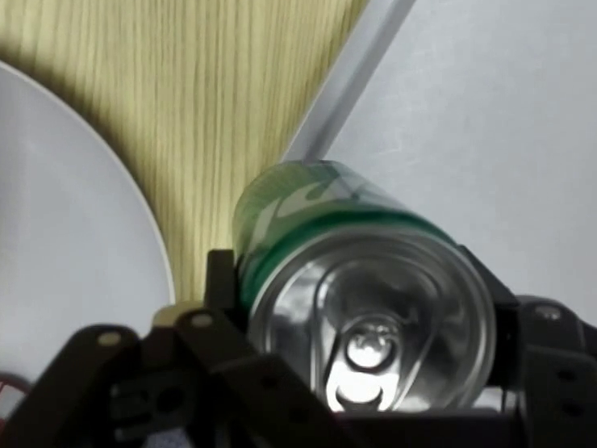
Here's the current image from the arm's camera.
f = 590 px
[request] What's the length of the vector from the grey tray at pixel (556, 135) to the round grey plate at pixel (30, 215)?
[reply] Approx. 25.4 cm.
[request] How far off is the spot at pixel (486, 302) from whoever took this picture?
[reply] Approx. 13.7 cm.
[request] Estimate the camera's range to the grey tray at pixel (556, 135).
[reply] Approx. 29.2 cm.
